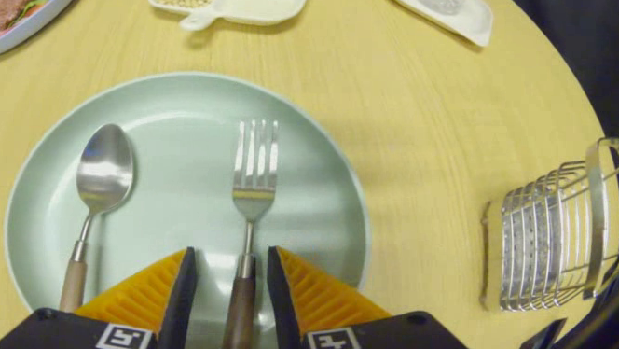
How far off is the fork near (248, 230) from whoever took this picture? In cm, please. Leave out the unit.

15.0

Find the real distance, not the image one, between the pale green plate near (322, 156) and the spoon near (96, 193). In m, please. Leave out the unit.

0.128

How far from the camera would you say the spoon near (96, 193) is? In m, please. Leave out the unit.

0.137

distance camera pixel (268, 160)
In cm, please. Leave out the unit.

16.6

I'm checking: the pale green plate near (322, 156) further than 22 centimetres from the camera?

Nope.

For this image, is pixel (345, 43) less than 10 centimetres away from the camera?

Nope.

